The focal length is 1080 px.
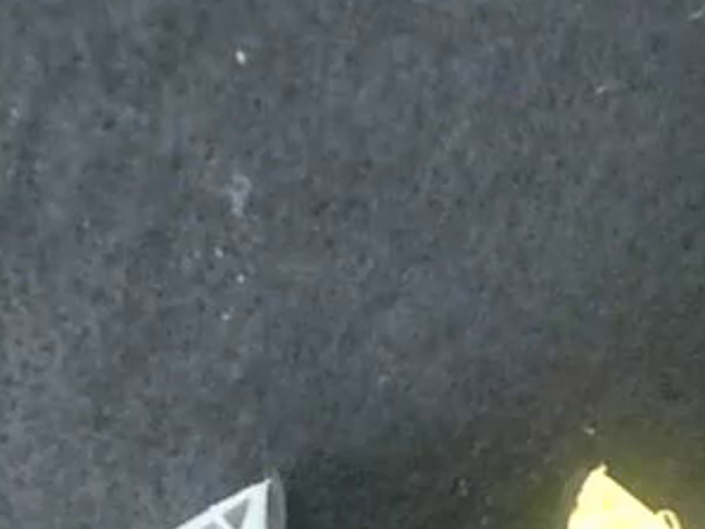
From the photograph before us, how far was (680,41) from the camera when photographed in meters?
0.117

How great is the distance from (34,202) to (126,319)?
1.5cm

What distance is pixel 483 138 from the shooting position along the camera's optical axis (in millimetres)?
116

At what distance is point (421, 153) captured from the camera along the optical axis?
0.380 ft

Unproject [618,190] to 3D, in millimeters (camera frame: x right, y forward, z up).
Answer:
(29, 118, 8)

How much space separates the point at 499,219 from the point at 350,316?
0.019m

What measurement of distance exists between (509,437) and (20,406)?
5.3 centimetres

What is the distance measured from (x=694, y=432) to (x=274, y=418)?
1.87 inches

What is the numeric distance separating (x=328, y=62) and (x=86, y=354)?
40 millimetres

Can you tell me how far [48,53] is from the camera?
113 mm

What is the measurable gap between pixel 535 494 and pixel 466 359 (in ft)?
0.058

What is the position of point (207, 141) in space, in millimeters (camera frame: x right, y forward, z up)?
(-15, 114, 13)

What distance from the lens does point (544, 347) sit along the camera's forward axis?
0.119m

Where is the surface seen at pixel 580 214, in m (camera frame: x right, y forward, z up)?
(0.025, 0.117, 0.005)

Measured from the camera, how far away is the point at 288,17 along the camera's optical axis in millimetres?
114

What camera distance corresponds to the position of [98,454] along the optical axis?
0.381 feet

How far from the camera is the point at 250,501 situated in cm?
11.1

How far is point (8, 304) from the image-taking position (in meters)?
0.114
